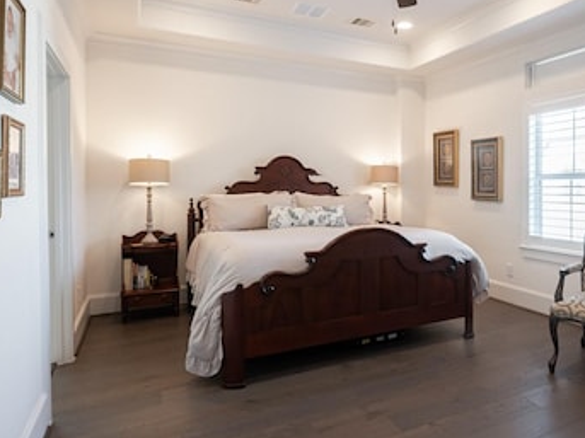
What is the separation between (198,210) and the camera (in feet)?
16.8

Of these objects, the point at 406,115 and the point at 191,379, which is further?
the point at 406,115

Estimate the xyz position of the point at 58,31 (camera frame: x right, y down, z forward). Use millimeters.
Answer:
(-1432, -1206, 3230)

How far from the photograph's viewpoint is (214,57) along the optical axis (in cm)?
518

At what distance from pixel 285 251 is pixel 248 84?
2675 millimetres

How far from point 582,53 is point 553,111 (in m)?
0.58

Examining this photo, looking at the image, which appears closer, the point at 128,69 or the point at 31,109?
the point at 31,109

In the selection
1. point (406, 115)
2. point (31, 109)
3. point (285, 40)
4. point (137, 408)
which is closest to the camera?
point (31, 109)

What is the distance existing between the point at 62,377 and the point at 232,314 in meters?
1.22

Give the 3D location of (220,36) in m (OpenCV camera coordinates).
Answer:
(-0.67, -1.81, 4.70)

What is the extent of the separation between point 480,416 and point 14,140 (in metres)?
2.58

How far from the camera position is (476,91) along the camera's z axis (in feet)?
16.1

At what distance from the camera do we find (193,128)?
518 centimetres

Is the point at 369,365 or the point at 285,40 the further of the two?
the point at 285,40

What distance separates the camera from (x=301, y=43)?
4983 millimetres

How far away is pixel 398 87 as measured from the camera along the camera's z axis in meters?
5.81

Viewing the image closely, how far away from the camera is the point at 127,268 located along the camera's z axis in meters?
4.79

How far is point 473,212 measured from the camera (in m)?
5.12

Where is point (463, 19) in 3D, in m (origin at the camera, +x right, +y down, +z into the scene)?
(1.72, -2.03, 4.36)

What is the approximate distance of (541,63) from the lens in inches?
160

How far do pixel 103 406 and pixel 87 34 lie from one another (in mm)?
3321

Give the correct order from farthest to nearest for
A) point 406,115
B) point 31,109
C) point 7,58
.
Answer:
point 406,115
point 31,109
point 7,58

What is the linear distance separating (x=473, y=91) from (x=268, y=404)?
3883mm
